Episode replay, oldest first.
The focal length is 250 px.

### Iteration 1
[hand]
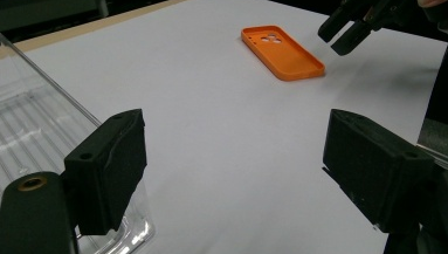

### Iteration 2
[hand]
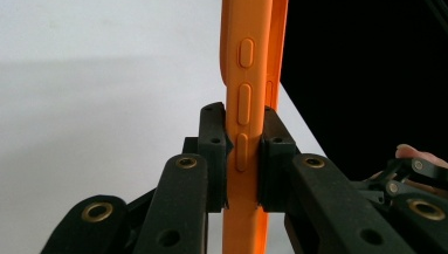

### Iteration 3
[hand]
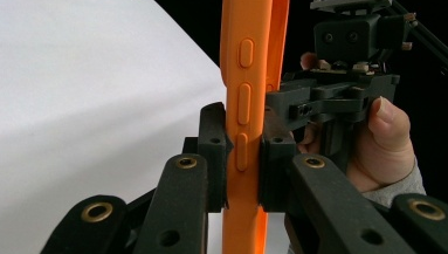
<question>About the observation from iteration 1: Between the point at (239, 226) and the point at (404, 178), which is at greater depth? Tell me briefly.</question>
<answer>Probably the point at (239, 226).</answer>

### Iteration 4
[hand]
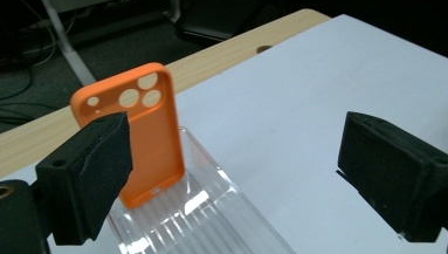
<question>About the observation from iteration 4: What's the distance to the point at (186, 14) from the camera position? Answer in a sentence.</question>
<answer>That's 99.5 cm.</answer>
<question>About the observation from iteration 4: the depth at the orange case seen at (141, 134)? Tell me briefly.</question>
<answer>Around 22.5 cm.</answer>
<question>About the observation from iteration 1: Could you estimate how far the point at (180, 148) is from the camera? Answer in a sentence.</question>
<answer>It's roughly 24.8 cm from the lens.</answer>
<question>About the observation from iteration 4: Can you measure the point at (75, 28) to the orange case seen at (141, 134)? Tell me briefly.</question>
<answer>181.0 cm</answer>
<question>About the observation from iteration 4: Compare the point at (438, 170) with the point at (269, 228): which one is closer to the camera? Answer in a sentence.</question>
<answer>That's the point at (438, 170).</answer>
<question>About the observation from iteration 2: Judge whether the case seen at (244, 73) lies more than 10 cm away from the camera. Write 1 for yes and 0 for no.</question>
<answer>0</answer>
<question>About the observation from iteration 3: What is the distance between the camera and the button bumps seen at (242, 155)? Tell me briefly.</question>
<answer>Maybe 8.9 cm.</answer>
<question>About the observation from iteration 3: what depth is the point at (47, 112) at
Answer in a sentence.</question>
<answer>It's 22.5 cm away.</answer>
